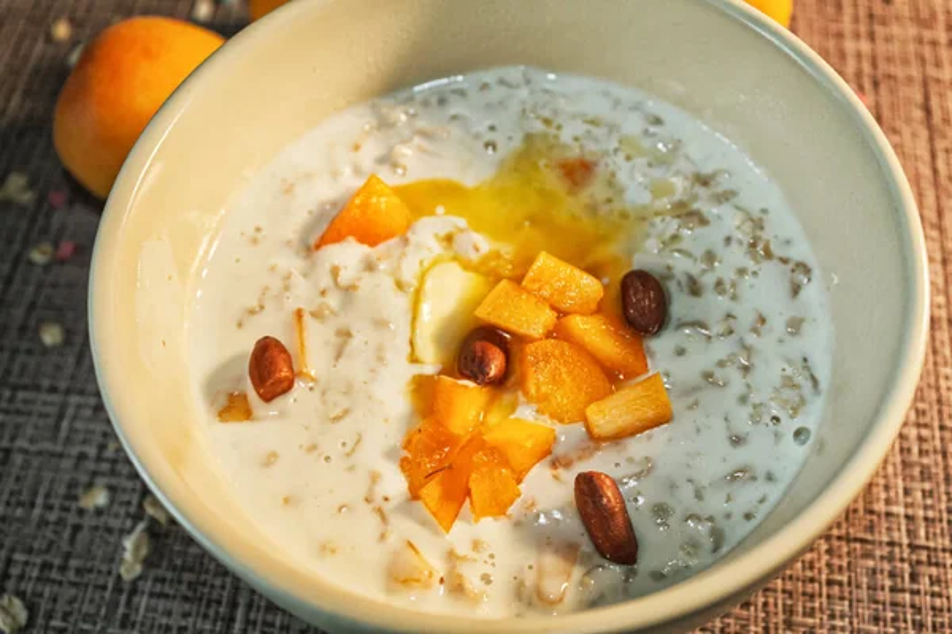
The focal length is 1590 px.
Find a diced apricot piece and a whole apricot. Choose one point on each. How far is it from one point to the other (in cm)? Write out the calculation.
Diced apricot piece: pixel (368, 216), depth: about 33.0 cm
Whole apricot: pixel (122, 92), depth: about 35.4 cm
Difference in the image plane: about 6.4 cm
Depth difference = 35.4 - 33.0 = 2.4 cm
Total distance = sqrt(difference in the image plane^2 + depth difference^2) = sqrt(6.4^2 + 2.4^2) = 6.8 cm
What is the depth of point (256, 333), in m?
0.320
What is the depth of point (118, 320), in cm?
29.4
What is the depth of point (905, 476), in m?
0.329
